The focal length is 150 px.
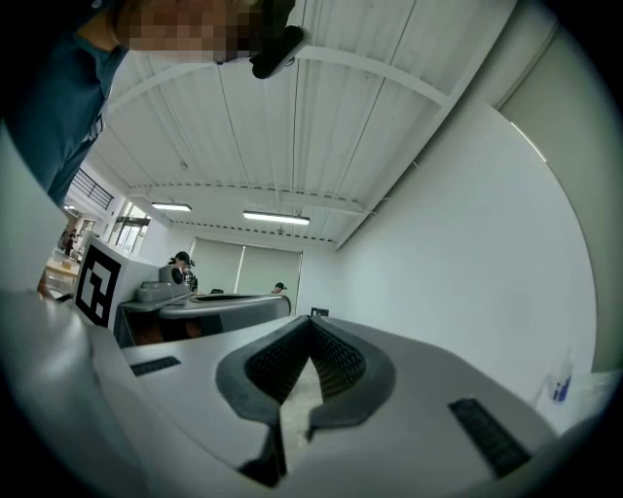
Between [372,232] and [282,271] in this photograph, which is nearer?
[372,232]

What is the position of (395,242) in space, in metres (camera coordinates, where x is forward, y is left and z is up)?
(1.509, -0.930, 0.034)

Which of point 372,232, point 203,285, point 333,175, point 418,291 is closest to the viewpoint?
point 418,291

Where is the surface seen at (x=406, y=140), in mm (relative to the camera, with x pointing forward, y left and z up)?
(1077, -896, 1003)

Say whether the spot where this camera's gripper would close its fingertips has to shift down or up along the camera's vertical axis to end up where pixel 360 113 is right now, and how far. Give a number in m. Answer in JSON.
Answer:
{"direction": "up", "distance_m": 1.174}

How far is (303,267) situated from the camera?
352.0 centimetres

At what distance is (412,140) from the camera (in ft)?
3.304

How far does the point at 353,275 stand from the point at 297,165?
2023 millimetres

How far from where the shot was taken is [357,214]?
2.126 metres

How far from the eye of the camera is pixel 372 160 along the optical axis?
139.8 centimetres

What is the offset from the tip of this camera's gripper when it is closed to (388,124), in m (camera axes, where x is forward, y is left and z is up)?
(0.890, -0.687, 1.127)

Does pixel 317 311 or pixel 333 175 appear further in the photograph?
pixel 317 311

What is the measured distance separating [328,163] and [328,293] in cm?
271.2

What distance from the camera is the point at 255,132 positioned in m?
1.189

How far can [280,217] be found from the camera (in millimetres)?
2121

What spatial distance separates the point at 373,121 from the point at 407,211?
3.038 ft

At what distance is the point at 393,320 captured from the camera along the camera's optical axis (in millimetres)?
1316

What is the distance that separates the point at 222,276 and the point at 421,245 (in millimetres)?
3980

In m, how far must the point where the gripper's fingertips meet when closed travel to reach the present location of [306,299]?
3.371

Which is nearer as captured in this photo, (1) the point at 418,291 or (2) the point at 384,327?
(1) the point at 418,291

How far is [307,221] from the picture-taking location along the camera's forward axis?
219.4 cm

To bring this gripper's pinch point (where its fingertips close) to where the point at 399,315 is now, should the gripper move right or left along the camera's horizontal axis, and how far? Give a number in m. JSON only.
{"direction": "right", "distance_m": 0.872}

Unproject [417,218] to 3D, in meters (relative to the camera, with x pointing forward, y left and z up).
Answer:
(1.185, -0.974, 0.255)

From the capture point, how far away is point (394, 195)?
1.574 m

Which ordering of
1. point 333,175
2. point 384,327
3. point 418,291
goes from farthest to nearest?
point 333,175 → point 384,327 → point 418,291

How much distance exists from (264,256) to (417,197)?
335.3cm

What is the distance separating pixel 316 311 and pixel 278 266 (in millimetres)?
1491
